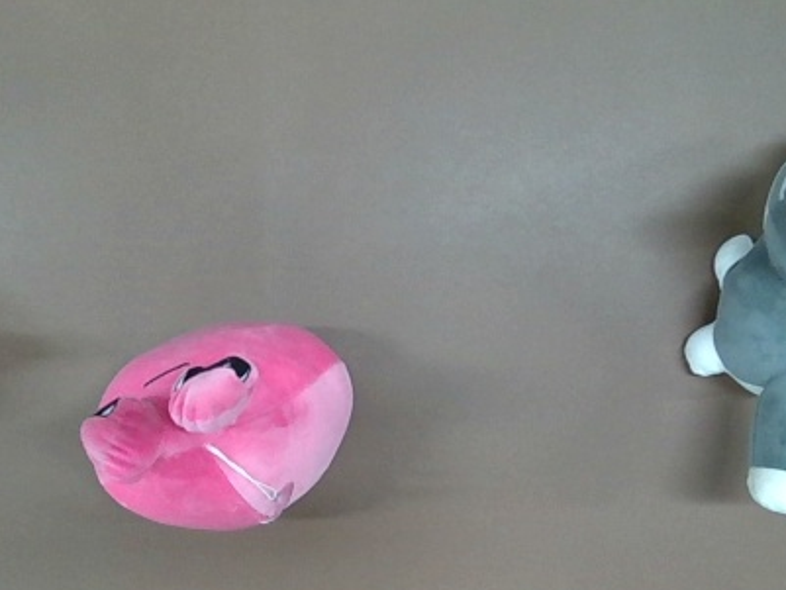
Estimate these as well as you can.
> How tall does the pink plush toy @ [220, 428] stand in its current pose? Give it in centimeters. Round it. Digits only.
20
